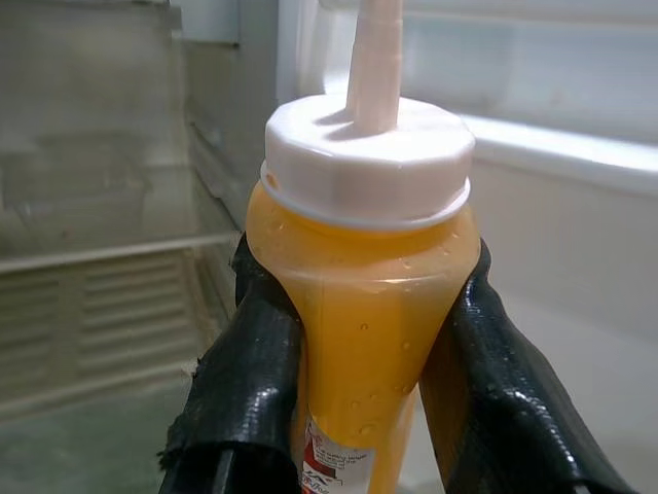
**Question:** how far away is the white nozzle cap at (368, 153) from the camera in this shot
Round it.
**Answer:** Approx. 6 cm.

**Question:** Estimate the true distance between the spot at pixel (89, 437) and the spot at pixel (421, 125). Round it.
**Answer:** Approx. 53 cm.

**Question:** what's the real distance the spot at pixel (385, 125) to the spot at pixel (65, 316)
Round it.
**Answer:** Approx. 56 cm.

